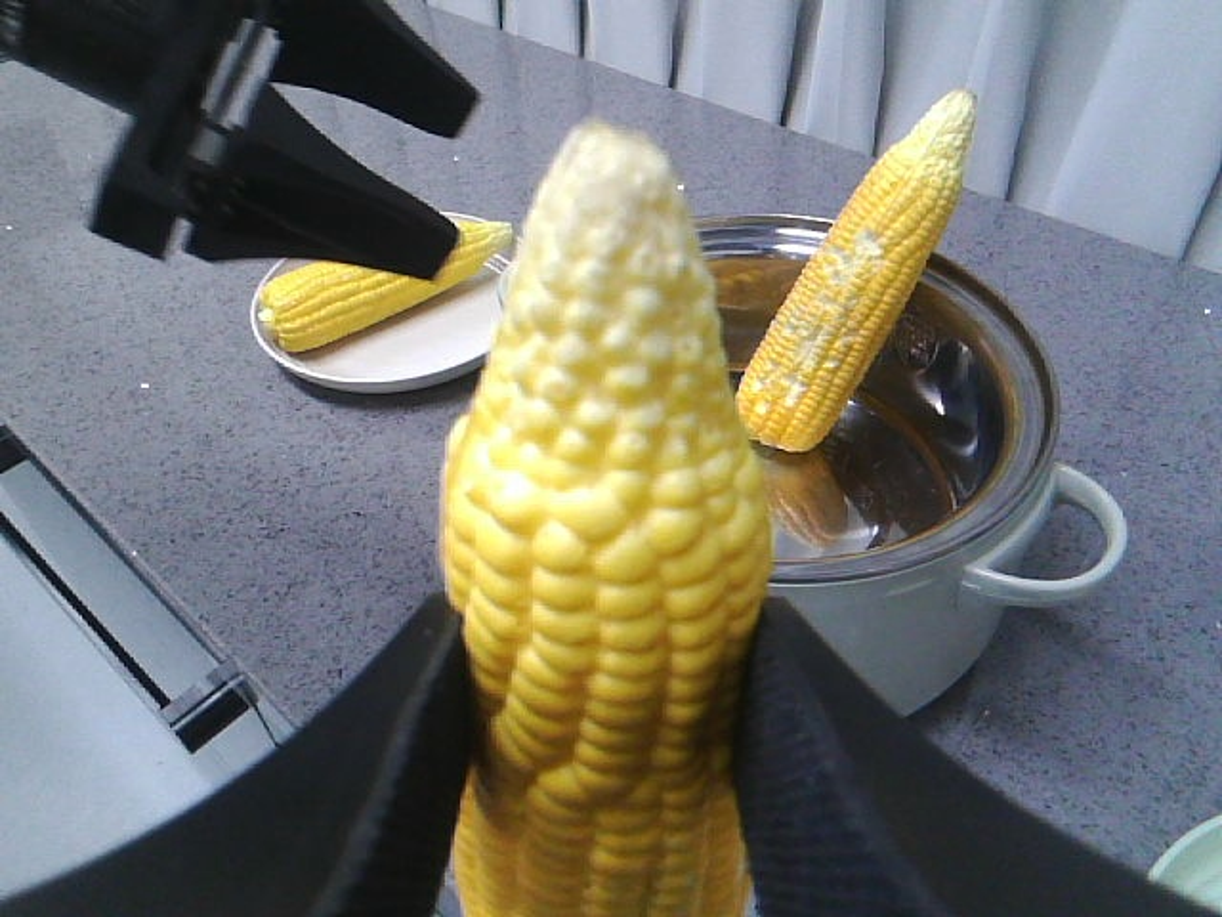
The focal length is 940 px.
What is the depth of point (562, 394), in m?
0.096
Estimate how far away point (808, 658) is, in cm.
9.9
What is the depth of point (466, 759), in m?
0.109
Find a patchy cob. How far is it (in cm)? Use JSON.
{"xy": [829, 329], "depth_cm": 44.5}
